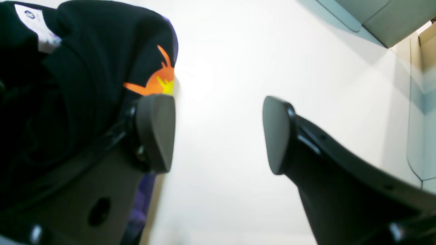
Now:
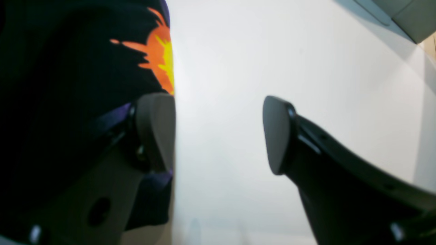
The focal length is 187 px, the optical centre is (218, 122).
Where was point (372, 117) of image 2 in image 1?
[343, 119]
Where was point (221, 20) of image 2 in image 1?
[196, 25]
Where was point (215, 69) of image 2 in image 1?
[188, 74]
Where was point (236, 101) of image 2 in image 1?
[210, 105]
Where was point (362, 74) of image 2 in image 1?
[334, 77]
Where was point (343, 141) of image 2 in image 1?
hidden
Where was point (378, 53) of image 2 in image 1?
[349, 58]
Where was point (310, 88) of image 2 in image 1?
[283, 92]
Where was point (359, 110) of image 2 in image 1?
[330, 112]
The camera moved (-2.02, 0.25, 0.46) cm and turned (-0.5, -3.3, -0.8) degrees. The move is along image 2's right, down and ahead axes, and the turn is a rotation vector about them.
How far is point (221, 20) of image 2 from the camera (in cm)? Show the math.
Match in image 1: (196, 25)
Lens distortion: small
Without the rotation = (196, 25) rotated by (0.5, 3.3, 0.8) degrees = (208, 23)
Disparity in x = 208 - 221 = -13 px
Pixels from centre = 208 - 218 = -10 px
Depth = (focal length × move right - pixels from centre × move ahead) / disparity = (187 × (-2.02) - (-10) × 0.46) / (-13) = (-377.74 - (-4.6)) / (-13) = -373.14 / (-13) = 28.7 cm
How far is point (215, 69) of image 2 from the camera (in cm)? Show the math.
Match in image 1: (188, 74)
Lens distortion: small
Without the rotation = (188, 74) rotated by (0.5, 3.3, 0.8) degrees = (200, 72)
Disparity in x = 200 - 215 = -15 px
Pixels from centre = 200 - 218 = -18 px
Depth = (focal length × move right - pixels from centre × move ahead) / disparity = (187 × (-2.02) - (-18) × 0.46) / (-15) = (-377.74 - (-8.28)) / (-15) = -369.46 / (-15) = 24.6 cm
